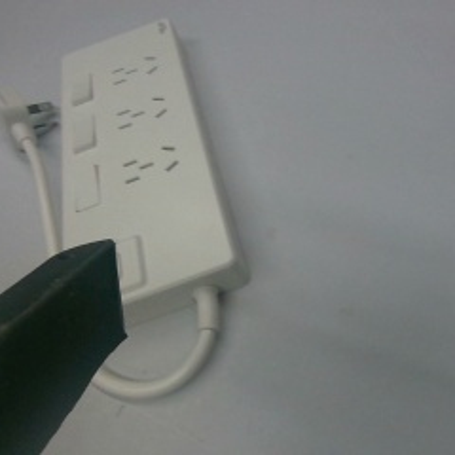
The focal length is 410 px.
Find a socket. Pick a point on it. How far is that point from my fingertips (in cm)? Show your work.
Where the fingertips would meet: at (312, 251), depth ≈ 11.2 cm
Socket: at (143, 192), depth ≈ 22.1 cm
Ahead = object depth - fingertip depth = 22.1 - 11.2 = 10.9 cm
Right of the fingertips ≈ -8.2 cm
Down from the fingertips ≈ -2.5 cm
Total distance = √(ahead² + right² + down²) = √(10.9² + (-8.2)² + (-2.5)²) = 13.9 cm
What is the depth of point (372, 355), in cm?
18.2
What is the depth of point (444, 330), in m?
0.181
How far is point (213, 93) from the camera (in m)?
0.288
